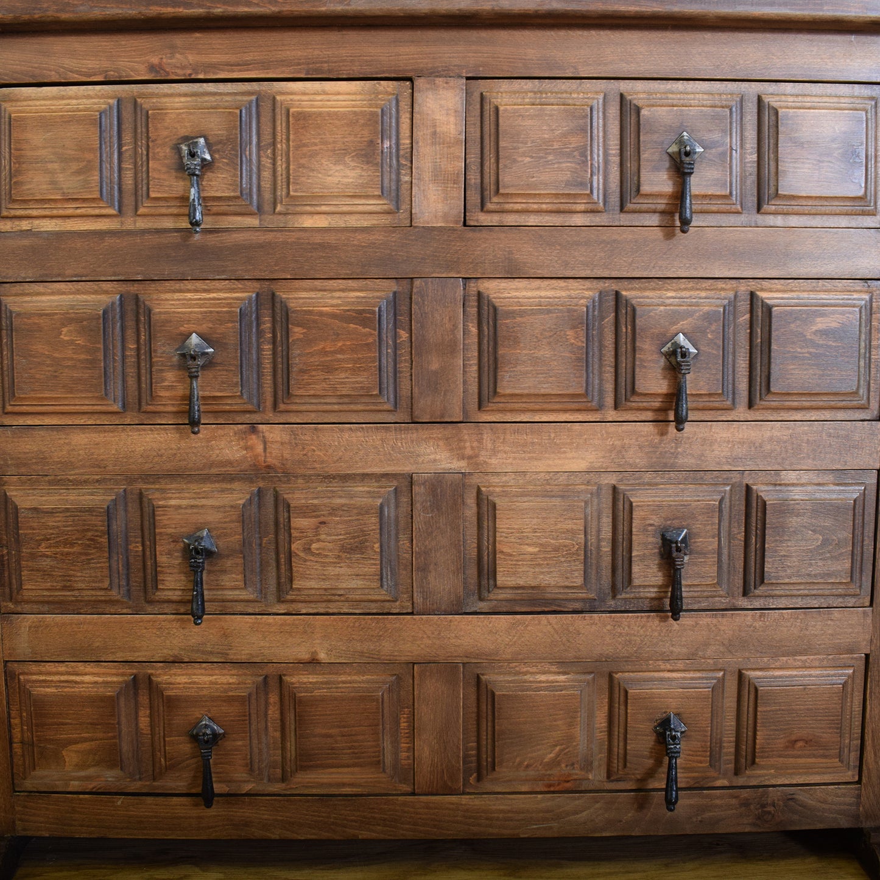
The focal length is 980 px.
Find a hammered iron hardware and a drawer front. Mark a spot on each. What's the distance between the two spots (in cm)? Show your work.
Hammered iron hardware: pixel (193, 371), depth ~ 107.0 cm
Drawer front: pixel (633, 548), depth ~ 111.0 cm
Offset in the image plane ~ 52.3 cm
Depth offset = 111.0 - 107.0 = 4.0 cm
Distance = sqrt(offset in the image plane**2 + depth offset**2) = sqrt(52.3**2 + 4.0**2) = 52.5 cm
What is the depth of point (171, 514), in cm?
110.3
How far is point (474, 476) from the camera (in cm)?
110.4
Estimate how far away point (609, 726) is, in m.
1.13
